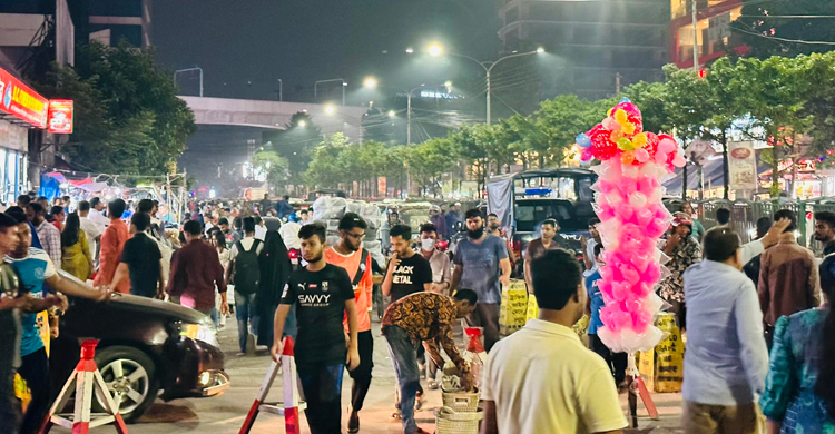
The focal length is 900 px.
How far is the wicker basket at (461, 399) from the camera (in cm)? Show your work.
Edges: (441, 400), (479, 400)
True size: about 29.8 cm
Size in pixels = 479 - 441 = 38 px
Depth = focal length * true size / size in pixels = 900 * 29.8 / 38 = 705.8 cm
